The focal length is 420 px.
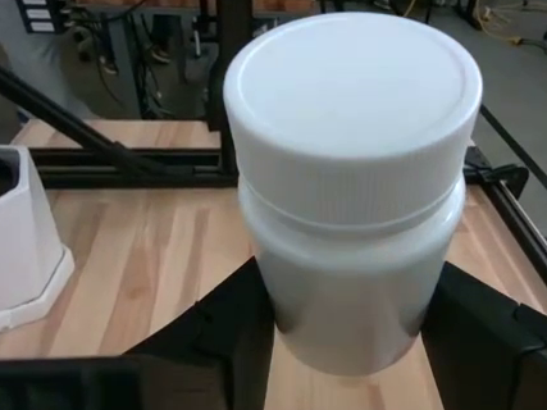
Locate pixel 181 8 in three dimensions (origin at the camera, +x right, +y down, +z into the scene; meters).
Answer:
(-0.301, -0.651, 1.407)

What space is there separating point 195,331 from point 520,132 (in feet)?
9.354

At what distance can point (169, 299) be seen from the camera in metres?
0.460

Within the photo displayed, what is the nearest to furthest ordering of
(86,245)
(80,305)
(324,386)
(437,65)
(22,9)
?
1. (437,65)
2. (324,386)
3. (80,305)
4. (86,245)
5. (22,9)

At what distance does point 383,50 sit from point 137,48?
1.729 m

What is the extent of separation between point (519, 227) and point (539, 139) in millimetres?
2290

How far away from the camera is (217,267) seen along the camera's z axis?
19.39 inches

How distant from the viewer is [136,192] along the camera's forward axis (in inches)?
23.48

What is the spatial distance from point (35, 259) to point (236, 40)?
30.3 cm

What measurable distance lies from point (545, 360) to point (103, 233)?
0.541 metres

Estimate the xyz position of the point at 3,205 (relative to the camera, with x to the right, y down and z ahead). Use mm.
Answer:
(-222, 0, 366)

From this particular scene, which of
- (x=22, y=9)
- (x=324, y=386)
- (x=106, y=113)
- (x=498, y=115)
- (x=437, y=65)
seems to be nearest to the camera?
(x=437, y=65)

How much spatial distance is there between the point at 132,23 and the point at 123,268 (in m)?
1.279

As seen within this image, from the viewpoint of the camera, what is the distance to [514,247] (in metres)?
0.513

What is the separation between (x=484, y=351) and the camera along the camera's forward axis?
0.221 feet

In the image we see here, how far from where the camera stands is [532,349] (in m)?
0.057

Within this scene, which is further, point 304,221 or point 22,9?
point 22,9

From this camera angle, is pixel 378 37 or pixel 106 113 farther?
pixel 106 113

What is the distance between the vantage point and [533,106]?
2.679 metres

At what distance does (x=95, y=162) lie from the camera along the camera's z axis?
0.625 metres

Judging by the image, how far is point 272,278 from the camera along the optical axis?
75 mm

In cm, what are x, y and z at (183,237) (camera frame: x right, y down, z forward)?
(-10.9, 4.0, 53.0)

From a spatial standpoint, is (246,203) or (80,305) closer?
(246,203)
